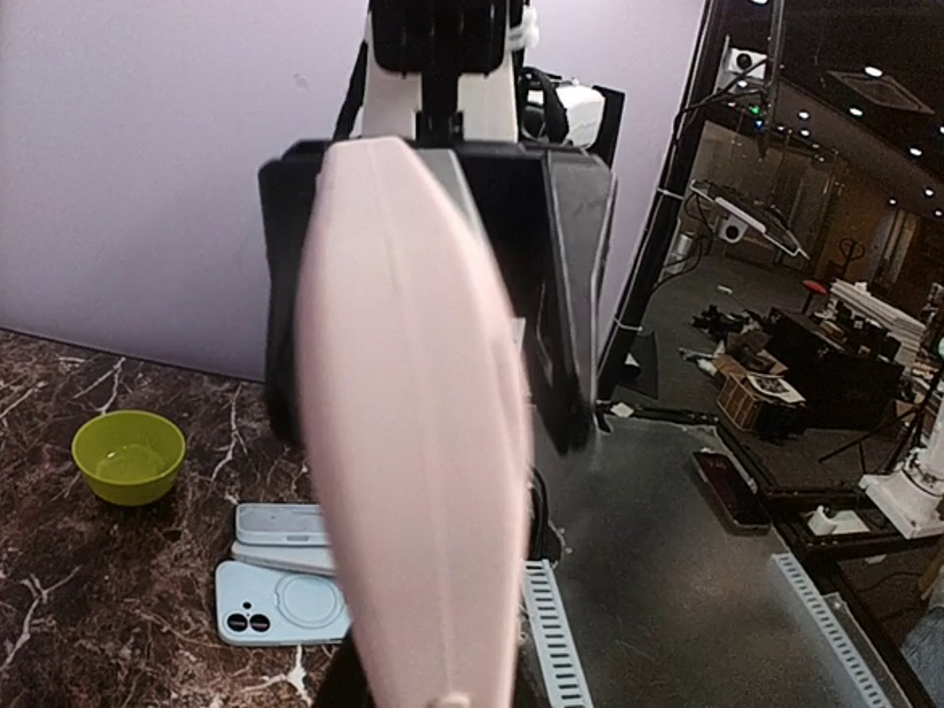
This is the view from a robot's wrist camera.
- the pink case at x=426, y=578 vertical displacement from gripper boresight, wrist camera: Up: 4 centimetres
